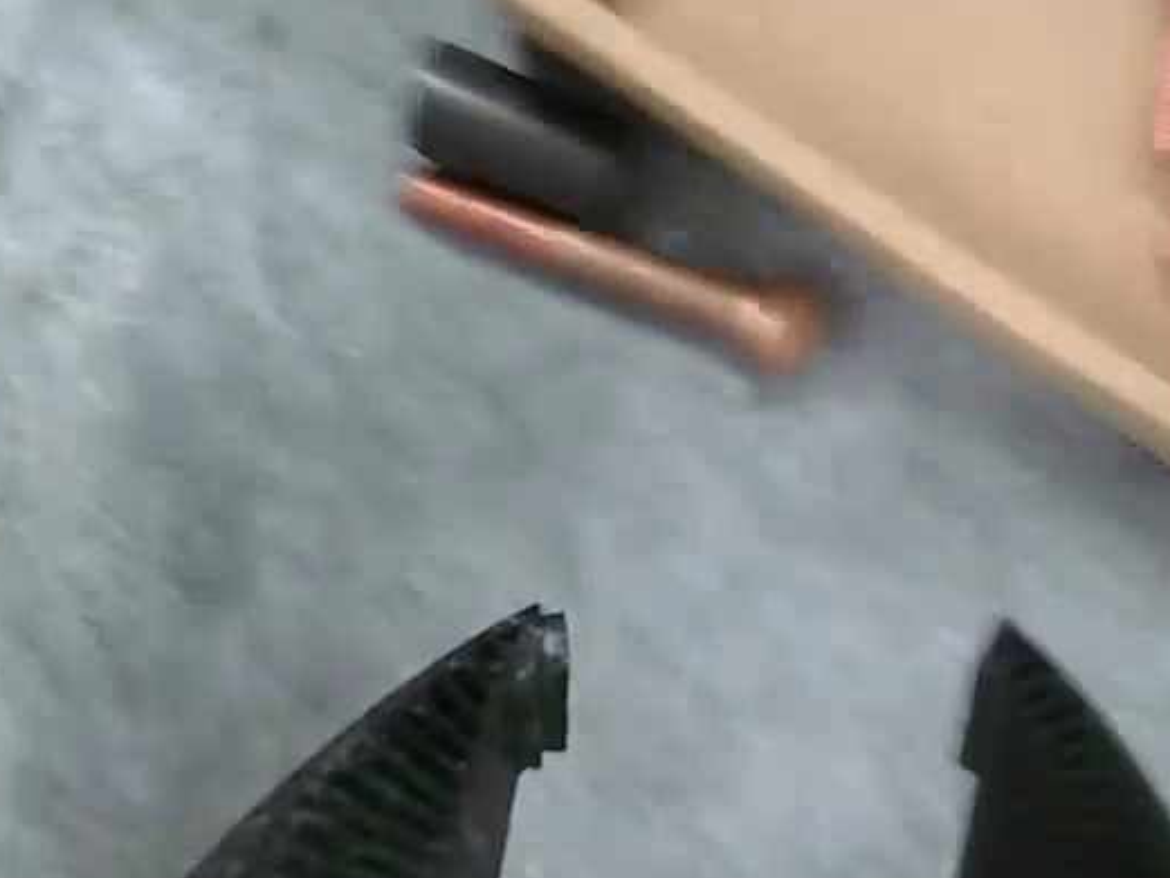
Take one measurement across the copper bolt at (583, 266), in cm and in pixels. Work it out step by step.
Physical size ≈ 7.4 cm
Endpoints: (403, 210), (817, 339)
Apparent size = √((817 − 403)² + (339 − 210)²) = 434 px
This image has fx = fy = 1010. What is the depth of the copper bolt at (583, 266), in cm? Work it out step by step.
Depth = focal length × physical size / apparent size = 1010 × 7.4 / 434 = 17.2 cm
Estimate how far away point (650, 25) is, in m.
0.171
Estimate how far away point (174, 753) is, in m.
0.200
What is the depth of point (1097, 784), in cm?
9.9
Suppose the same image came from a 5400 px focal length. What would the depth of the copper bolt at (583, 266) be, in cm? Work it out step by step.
Depth = focal length × physical size / apparent size = 5400 × 7.4 / 434 = 92.1 cm
